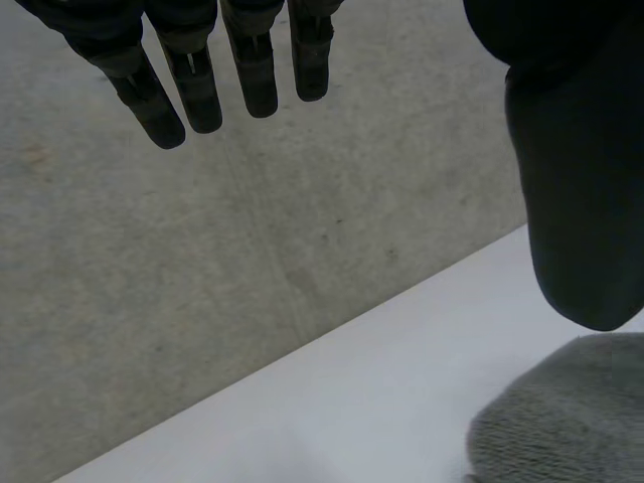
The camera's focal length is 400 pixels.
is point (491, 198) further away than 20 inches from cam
yes

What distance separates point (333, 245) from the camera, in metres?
0.685 metres

